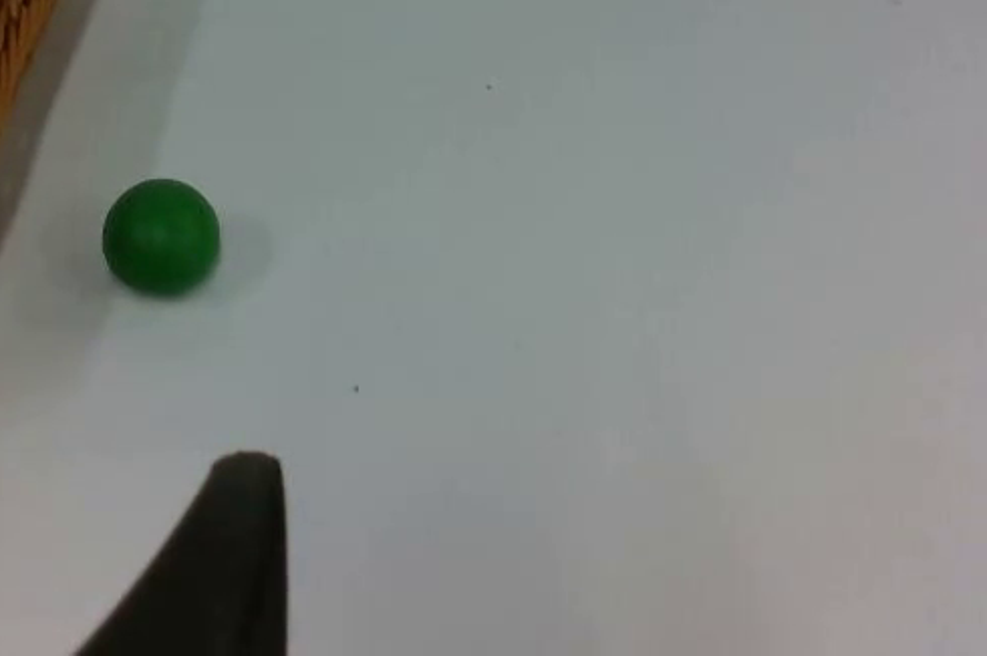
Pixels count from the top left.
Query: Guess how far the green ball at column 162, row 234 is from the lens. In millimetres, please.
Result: 442
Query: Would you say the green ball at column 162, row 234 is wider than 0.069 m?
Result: No.
